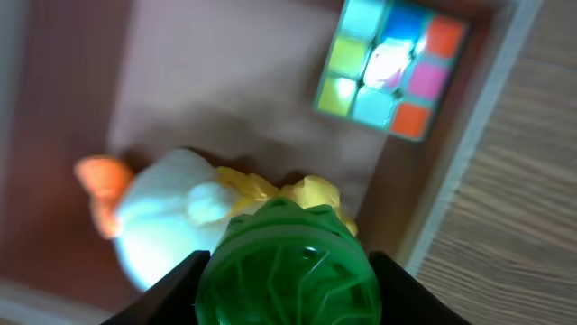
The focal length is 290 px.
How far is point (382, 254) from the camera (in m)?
0.088
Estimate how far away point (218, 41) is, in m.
0.186
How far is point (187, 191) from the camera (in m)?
0.150
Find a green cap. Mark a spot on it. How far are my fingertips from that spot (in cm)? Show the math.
Where the fingertips would meet: pixel (285, 268), depth ~ 9.5 cm
Green cap: pixel (289, 274), depth ~ 7.3 cm
Ahead = object depth - fingertip depth = 7.3 - 9.5 = -2.2 cm
Right of the fingertips ~ 0.1 cm
Down from the fingertips ~ -0.7 cm
Distance = sqrt(ahead**2 + right**2 + down**2) = sqrt((-2.2)**2 + 0.1**2 + (-0.7)**2) = 2.3 cm
